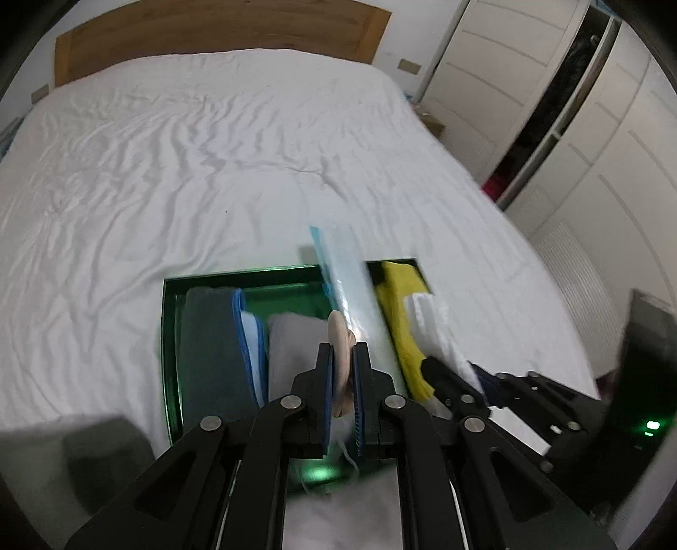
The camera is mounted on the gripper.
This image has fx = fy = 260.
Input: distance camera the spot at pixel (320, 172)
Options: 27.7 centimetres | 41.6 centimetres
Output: 41.6 centimetres
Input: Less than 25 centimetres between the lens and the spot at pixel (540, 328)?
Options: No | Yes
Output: No
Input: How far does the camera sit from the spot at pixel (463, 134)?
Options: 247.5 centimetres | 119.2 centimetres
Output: 119.2 centimetres
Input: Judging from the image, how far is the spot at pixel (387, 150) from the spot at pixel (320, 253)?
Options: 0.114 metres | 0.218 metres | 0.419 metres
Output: 0.419 metres
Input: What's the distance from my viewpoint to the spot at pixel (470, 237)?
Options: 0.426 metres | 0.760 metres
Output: 0.426 metres
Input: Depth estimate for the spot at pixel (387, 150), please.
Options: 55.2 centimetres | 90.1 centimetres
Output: 55.2 centimetres
